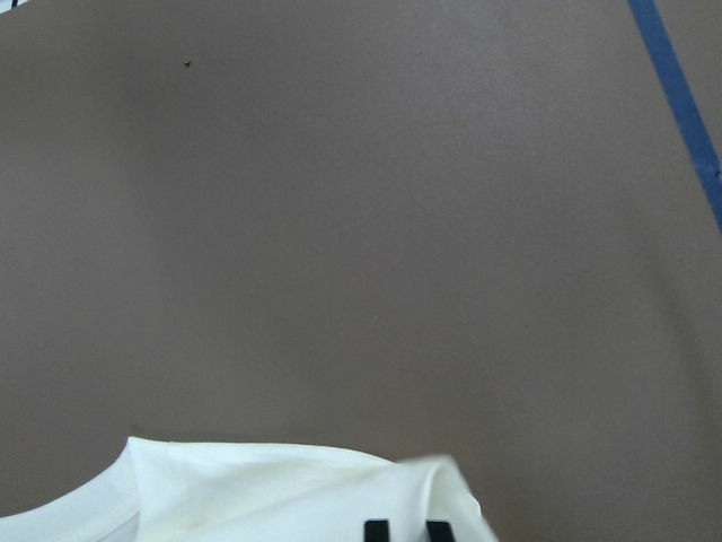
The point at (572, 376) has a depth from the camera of 23.0 cm.
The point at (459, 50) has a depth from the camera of 25.2 cm.
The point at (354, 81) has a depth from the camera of 26.1 cm.
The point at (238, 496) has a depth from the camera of 25.5 cm.
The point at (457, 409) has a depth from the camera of 23.9 cm.
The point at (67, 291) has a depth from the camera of 28.6 cm.
